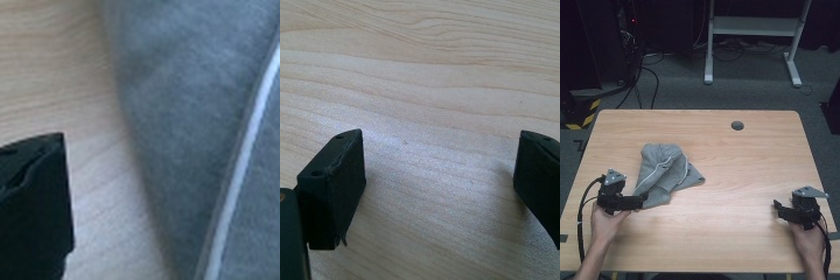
Input: When you look at this picture and think about how far things are from the camera, which would you say is nearer, the piping at pixel <249, 141> or the point at <180, 241>?
Output: the piping at pixel <249, 141>
Input: When you look at this picture and think about how far things are from the camera, which would you say is nearer, the point at <72, 82> or the point at <153, 47>?
Output: the point at <153, 47>
Input: When you look at this picture and think about how far things are from the camera, which would you say is nearer, the point at <158, 168> or the point at <101, 65>?
Output: the point at <158, 168>
Input: When you look at this picture and think about how far things are from the camera, which would you say is nearer, the point at <244, 278> or the point at <104, 72>?
Output: the point at <244, 278>
Input: Give me the direct distance from the piping at pixel <249, 141> to the point at <180, 241>.
Output: approximately 3.9 centimeters
